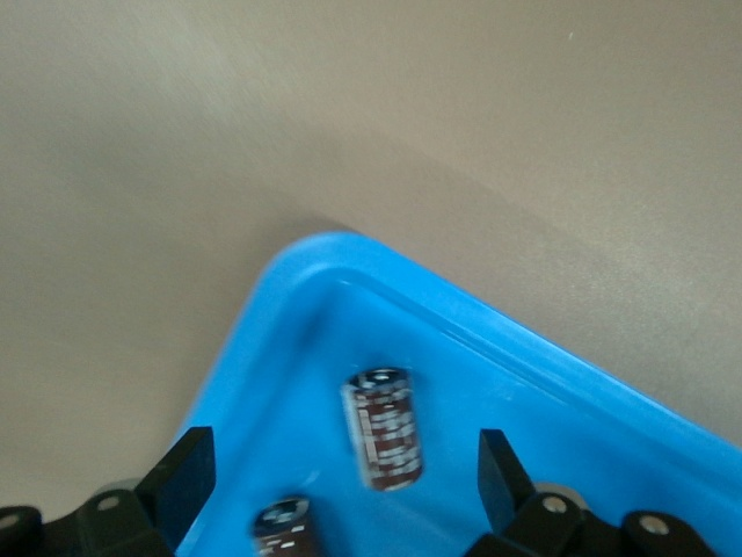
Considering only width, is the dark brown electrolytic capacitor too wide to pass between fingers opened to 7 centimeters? no
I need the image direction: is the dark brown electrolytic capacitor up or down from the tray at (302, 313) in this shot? down
